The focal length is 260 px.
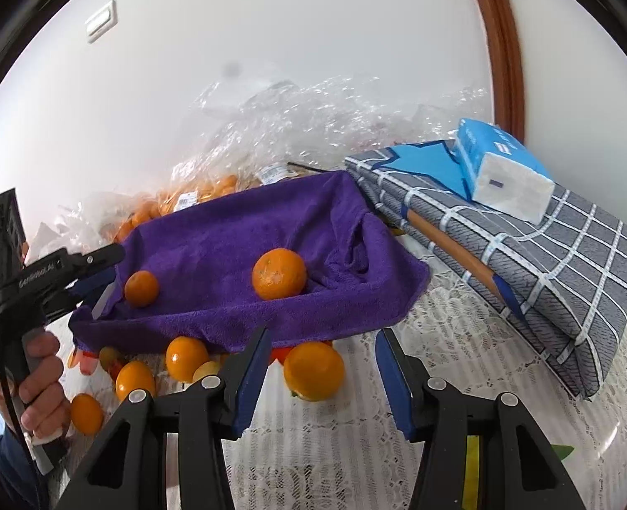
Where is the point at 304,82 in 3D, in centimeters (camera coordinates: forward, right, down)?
(38.3, -1.9, -30.7)

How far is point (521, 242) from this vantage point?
0.15m

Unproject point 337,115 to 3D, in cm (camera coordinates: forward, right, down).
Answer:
(38.7, 3.8, -23.5)

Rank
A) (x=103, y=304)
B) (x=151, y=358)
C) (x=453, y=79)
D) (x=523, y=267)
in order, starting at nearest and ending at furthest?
(x=523, y=267) < (x=151, y=358) < (x=103, y=304) < (x=453, y=79)

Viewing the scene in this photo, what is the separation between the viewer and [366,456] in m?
0.10

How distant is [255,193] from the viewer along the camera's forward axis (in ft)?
1.04

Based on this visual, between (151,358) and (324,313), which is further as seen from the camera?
(151,358)

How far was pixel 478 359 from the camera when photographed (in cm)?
12.4

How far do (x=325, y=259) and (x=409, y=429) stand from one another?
0.17m

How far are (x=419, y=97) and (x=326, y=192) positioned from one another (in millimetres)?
315

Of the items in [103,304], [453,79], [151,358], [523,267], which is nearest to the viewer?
[523,267]

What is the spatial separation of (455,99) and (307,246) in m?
0.43

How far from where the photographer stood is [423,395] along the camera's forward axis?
0.220ft

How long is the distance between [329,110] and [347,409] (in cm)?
42.2

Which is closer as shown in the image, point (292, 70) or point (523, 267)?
point (523, 267)

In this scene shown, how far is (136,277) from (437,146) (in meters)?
0.41

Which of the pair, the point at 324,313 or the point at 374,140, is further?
the point at 374,140

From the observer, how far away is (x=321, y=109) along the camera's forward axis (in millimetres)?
385

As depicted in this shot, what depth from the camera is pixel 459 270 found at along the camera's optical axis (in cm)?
17.4

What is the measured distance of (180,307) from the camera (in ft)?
0.69

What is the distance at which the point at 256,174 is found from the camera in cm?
36.4

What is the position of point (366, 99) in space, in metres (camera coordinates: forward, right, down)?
(0.383, 0.090, -0.273)

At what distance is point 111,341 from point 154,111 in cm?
43.7
